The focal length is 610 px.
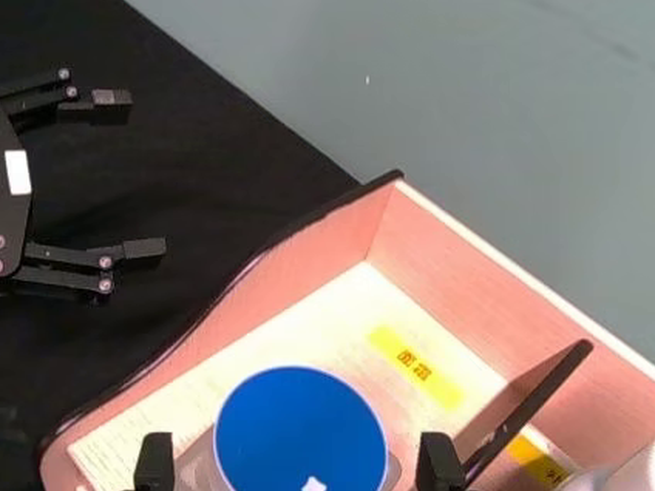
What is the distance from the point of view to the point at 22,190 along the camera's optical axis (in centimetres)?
23.5

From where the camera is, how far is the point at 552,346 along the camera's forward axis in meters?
0.260

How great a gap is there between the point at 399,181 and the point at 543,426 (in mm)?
129

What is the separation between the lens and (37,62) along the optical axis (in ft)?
1.747

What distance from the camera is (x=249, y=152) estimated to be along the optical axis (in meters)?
0.505

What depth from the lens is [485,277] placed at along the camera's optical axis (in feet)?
0.884

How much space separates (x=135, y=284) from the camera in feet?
1.252

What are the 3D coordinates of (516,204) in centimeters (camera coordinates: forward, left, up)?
(42.1, -12.6, 2.7)

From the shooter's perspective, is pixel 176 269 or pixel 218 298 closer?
pixel 218 298

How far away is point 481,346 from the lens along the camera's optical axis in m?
0.287

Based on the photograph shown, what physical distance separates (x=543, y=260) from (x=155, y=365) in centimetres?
28.9

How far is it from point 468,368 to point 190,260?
204mm

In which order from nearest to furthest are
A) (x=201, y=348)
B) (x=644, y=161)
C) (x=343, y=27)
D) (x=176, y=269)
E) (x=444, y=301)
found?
(x=201, y=348), (x=444, y=301), (x=644, y=161), (x=176, y=269), (x=343, y=27)

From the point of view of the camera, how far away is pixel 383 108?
466mm

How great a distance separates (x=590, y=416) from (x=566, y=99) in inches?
7.58

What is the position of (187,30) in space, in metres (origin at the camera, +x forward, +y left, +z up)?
(0.593, 0.138, 0.213)

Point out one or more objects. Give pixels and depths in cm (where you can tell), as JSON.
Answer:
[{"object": "tiered storage box", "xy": [289, 252], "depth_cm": 25.1}, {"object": "blue lid", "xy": [298, 445]}]

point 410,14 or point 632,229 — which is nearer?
point 632,229
